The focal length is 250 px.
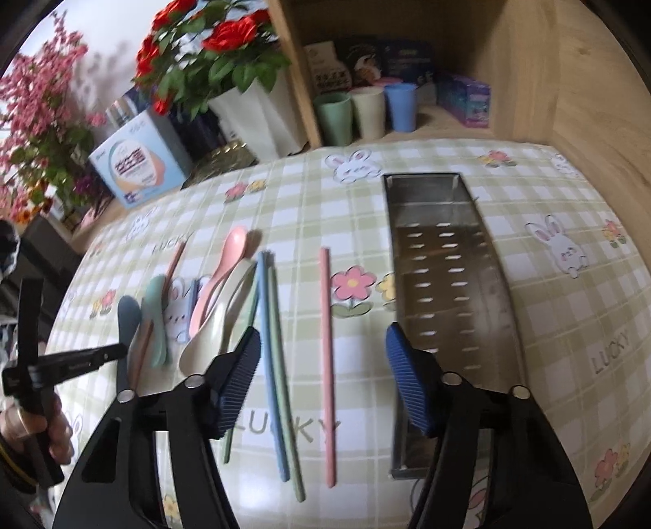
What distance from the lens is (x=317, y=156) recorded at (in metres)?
0.409

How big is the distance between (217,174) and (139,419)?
0.581 metres

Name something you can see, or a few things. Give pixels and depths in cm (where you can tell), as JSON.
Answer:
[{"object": "wooden shelf wall", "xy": [590, 102]}, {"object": "steel tray", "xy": [448, 285], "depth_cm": 21.4}, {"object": "blue spoon", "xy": [127, 322], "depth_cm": 24.2}, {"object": "blue box", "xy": [138, 163], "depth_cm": 49.4}, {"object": "pink chopstick", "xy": [326, 338], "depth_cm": 21.0}]

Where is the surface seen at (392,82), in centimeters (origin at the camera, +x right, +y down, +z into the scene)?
(15.7, -41.7, 42.7)

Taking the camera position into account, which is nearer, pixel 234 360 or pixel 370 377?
pixel 234 360

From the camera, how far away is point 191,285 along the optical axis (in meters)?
0.286

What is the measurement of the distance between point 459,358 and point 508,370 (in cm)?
4.6

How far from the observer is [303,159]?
412 millimetres

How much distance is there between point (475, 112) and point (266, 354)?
0.627 metres

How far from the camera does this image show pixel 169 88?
0.249 metres

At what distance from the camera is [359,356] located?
0.643ft

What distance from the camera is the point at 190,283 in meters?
0.292

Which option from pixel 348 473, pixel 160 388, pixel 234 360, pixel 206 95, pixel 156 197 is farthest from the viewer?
pixel 156 197

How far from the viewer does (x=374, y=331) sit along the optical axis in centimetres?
20.6

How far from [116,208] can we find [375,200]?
0.912m

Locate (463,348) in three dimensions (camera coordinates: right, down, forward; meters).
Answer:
(0.117, 0.063, 0.176)

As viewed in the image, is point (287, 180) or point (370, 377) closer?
point (370, 377)

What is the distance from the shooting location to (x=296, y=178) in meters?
0.379
